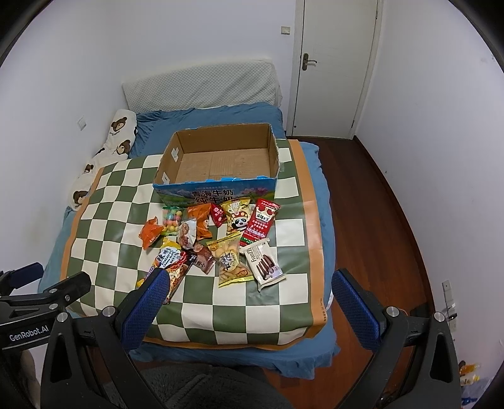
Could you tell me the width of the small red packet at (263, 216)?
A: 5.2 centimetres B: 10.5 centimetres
A
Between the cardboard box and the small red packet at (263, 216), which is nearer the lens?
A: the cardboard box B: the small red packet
B
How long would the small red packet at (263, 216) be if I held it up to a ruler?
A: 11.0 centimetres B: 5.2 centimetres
A
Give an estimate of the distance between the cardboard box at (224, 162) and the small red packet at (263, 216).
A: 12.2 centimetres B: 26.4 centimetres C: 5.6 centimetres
B
